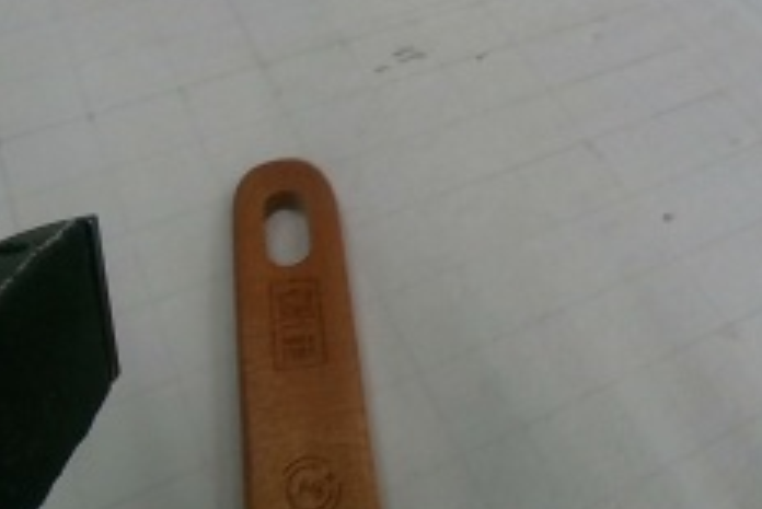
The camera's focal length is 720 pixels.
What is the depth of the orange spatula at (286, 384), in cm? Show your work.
Actual size: about 2.4 cm
Opposite edges: (242, 386), (363, 381)
Size in the image = sqrt((363 - 242)^2 + (386 - 381)^2) = 121 px
Distance from the camera = focal length * actual size / size in the image = 720 * 2.4 / 121 = 14.3 cm
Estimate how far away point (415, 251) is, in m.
0.17
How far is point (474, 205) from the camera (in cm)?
17.6
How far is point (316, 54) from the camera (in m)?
0.20
